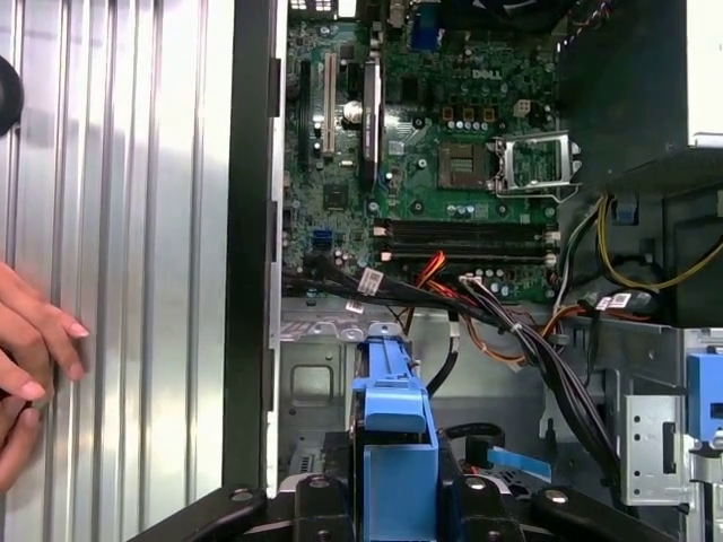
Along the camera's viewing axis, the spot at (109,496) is 38 cm out.
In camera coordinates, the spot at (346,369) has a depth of 39 cm.
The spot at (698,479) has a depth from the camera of 25 cm.
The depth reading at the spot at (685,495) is 25 cm.
